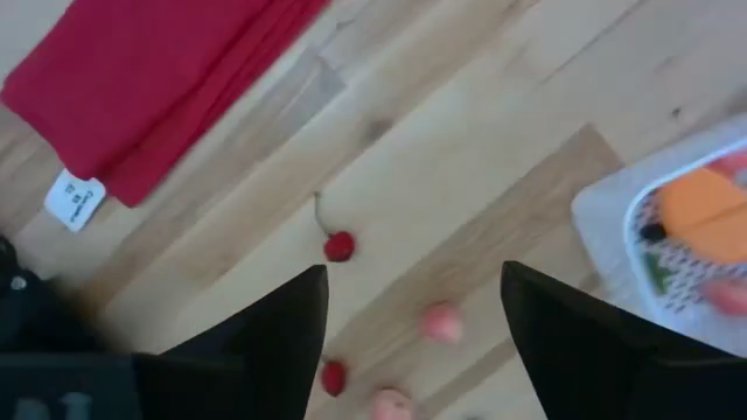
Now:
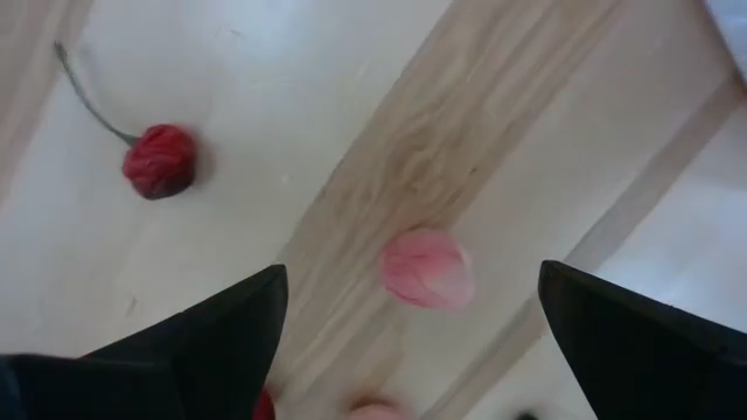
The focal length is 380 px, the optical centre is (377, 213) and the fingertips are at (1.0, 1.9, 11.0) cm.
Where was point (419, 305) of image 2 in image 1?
[434, 339]
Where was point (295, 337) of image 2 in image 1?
[364, 343]
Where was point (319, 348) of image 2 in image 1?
[375, 351]
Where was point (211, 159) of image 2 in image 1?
[358, 250]
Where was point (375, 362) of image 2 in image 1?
[404, 364]
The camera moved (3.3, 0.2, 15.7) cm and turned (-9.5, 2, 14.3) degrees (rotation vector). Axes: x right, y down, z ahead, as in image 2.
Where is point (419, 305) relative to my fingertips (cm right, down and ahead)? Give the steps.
Same point in image 1: (434, 339)
Lens distortion: small
Corrected for the turn = (434, 339) rotated by (9.5, -2, -14.3) degrees = (439, 257)
Shift in y = 257 − 305 = -48 px
Pixels from centre = 257 − 213 = 44 px
Depth = (focal length × move down − pixels from centre × move ahead) ÷ shift = (380 × 0.2 − 44 × 15.7) ÷ (-48) = (76 − 690.8) ÷ (-48) = -614.8 ÷ (-48) = 12.8 cm
Right of the camera = (x − centre x) × depth ÷ focal length = (419 − 377) × 12.8 ÷ 380 = 1.4 cm
Down from the camera = (y − centre y) × depth ÷ focal length = (305 − 213) × 12.8 ÷ 380 = 3.1 cm
Offset = (right, down, depth) − fingertips = (1.4, 3.1, 12.8) − (1.0, 1.9, 11.0) = (0.4, 1.2, 1.8) cm
Is that point where the fingertips would close? maybe
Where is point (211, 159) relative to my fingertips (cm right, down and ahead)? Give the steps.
Same point in image 1: (358, 250)
Lens distortion: small
Corrected for the turn = (358, 250) rotated by (9.5, -2, -14.3) degrees = (347, 193)
Shift in x = 347 − 211 = 136 px
Pixels from centre = 347 − 377 = -30 px
Depth = (focal length × move right − pixels from centre × move ahead) ÷ shift = (380 × 3.3 − (-30) × 15.7) ÷ 136 = (1254 − (-471)) ÷ 136 = 1725 ÷ 136 = 12.7 cm
Right of the camera = (x − centre x) × depth ÷ focal length = (211 − 377) × 12.7 ÷ 380 = -5.5 cm
Down from the camera = (y − centre y) × depth ÷ focal length = (159 − 213) × 12.7 ÷ 380 = -1.8 cm
Offset = (right, down, depth) − fingertips = (-5.5, -1.8, 12.7) − (1.0, 1.9, 11.0) = (-6.5, -3.7, 1.7) cm
Is that point where the fingertips would close? no
